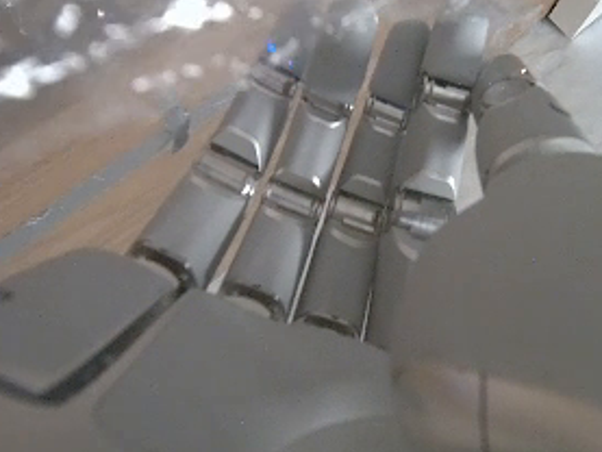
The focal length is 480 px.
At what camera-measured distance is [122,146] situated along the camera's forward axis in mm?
253

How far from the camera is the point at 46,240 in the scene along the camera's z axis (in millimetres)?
273

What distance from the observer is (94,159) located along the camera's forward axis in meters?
0.25

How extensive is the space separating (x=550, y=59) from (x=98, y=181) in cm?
56.4

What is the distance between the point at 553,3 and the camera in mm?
588

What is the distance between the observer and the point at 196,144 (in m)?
0.29

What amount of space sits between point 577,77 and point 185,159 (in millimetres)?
518

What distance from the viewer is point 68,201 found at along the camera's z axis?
0.26 metres

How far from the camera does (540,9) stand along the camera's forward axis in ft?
1.84

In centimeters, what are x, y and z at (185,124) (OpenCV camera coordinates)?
(-6.0, -5.0, 26.7)

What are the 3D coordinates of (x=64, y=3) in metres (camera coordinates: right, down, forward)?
(-0.078, -0.069, 0.171)

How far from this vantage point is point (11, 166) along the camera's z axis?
0.707ft

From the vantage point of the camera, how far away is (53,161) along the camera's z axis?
9.01 inches

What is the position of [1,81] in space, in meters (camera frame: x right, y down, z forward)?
(-0.100, -0.046, 0.177)
